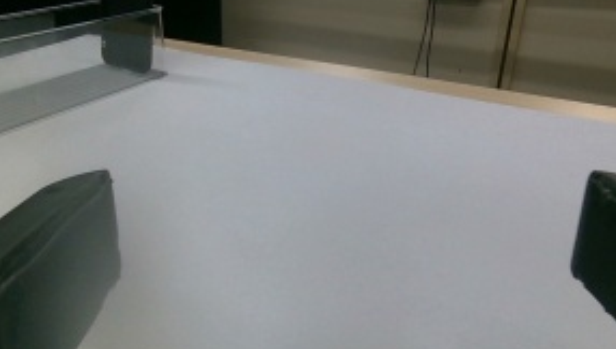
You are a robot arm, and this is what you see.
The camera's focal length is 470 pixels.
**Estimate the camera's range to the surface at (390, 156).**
34.2 cm

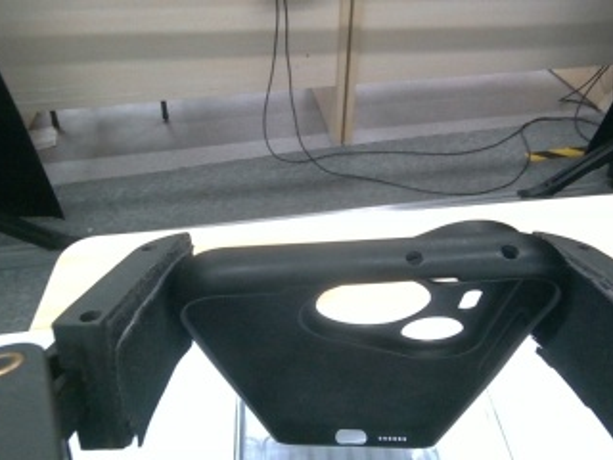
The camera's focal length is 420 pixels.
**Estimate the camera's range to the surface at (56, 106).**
128.1 cm

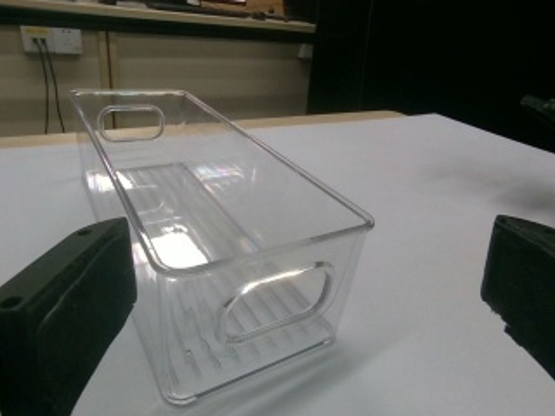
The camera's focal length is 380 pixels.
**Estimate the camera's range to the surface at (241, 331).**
16.1 cm

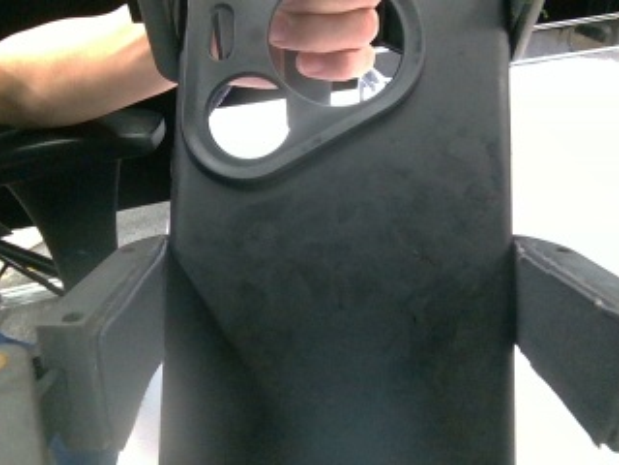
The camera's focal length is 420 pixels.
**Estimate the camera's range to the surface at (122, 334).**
6.5 cm

